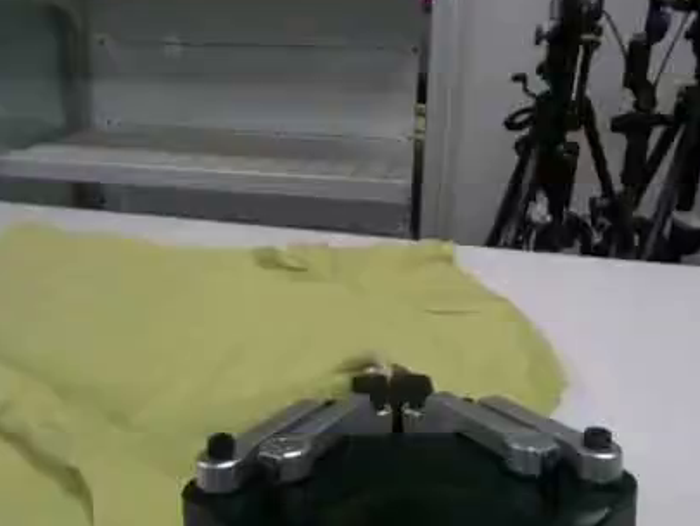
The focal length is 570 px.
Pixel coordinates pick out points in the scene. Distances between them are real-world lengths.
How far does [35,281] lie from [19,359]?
0.127m

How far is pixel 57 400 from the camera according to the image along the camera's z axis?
0.320 m

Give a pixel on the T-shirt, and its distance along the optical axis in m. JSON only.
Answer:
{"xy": [165, 333], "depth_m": 0.397}

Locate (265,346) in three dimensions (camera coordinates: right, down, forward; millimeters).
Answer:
(-55, 55, 381)

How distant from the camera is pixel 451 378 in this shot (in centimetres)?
34.9

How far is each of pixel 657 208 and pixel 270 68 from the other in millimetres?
909

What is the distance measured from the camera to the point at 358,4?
4.200 ft

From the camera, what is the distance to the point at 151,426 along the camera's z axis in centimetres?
30.7

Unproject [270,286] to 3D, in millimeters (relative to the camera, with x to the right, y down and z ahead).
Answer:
(-63, 19, 463)

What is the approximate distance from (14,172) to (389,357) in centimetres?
112.7

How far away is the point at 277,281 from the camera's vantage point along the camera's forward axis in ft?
1.554

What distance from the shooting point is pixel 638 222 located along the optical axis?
1.065 meters

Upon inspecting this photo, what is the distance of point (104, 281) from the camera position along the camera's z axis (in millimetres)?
476

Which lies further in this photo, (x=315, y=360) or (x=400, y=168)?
(x=400, y=168)

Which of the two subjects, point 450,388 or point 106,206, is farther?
point 106,206

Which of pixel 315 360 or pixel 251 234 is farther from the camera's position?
pixel 251 234

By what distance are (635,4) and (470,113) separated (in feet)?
1.469

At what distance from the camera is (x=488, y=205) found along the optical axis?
1479mm
